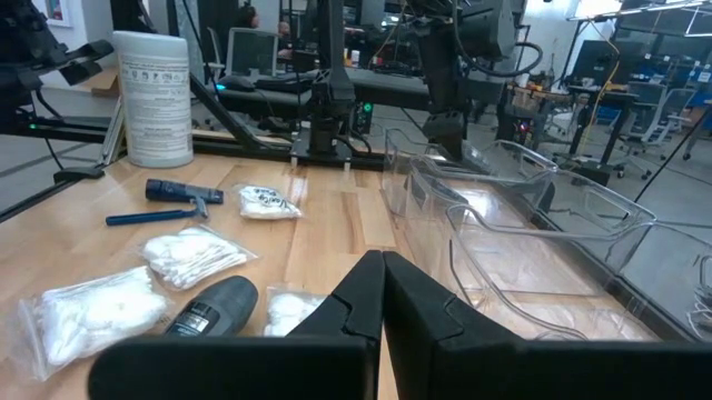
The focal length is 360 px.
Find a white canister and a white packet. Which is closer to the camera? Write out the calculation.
White canister: at (154, 66), depth ≈ 55.4 cm
White packet: at (186, 256), depth ≈ 36.2 cm
Depths: 36.2 < 55.4
Closer: white packet
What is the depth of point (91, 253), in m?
0.379
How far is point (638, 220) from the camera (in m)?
0.404
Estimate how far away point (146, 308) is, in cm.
29.0
